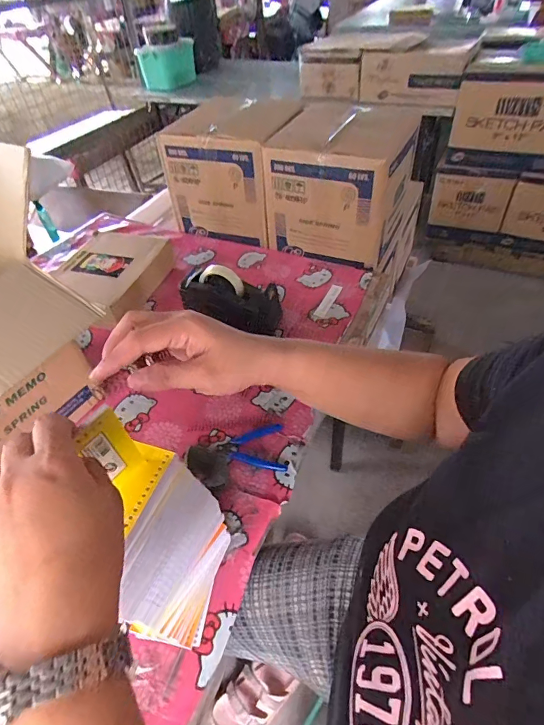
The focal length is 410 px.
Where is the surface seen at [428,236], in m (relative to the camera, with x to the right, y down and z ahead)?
(0.819, -0.656, 2.141)

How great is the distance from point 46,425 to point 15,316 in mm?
324

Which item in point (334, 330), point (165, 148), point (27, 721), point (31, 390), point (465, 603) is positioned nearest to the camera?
point (27, 721)

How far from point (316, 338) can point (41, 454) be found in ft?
2.215

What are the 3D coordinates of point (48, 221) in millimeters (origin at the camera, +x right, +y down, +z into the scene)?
(-937, -594, 1720)

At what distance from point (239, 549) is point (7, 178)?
57.9 cm

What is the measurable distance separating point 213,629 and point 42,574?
1.229ft

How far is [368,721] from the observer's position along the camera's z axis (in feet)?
0.798

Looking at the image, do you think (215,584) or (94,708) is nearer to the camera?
(94,708)

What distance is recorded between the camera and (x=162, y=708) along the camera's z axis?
1.466 feet

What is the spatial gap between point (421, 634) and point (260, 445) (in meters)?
0.437

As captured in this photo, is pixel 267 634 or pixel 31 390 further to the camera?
pixel 31 390

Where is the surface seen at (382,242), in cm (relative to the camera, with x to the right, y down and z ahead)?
(26.8, -29.3, 99.9)

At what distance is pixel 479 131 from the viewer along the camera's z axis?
5.758 ft

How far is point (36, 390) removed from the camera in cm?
63.8

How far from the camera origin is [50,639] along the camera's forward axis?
18.2cm

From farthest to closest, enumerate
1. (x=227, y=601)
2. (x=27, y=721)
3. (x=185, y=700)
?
1. (x=227, y=601)
2. (x=185, y=700)
3. (x=27, y=721)

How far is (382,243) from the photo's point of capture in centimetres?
100.3

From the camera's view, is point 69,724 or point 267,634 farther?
point 267,634

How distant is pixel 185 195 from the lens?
1.054 meters

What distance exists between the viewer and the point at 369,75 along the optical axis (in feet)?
5.701

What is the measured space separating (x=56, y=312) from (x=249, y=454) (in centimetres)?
34.5

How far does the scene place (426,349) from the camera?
1737 mm
